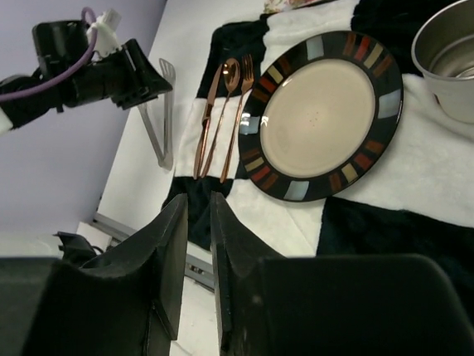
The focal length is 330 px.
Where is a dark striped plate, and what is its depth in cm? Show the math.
Position in the image: (321, 111)
Edge pixels: (252, 180), (389, 53)
Span in pixels = sqrt((389 - 252)^2 + (180 - 53)^2) = 187 px
Actual span ≈ 21.7 cm
Distance = focal length * actual span / span in pixels = 330 * 21.7 / 187 = 38.3 cm
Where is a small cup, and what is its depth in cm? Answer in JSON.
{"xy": [443, 42], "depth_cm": 28.2}
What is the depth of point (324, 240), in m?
0.358
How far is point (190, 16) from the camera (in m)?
0.778
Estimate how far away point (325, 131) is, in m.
0.397
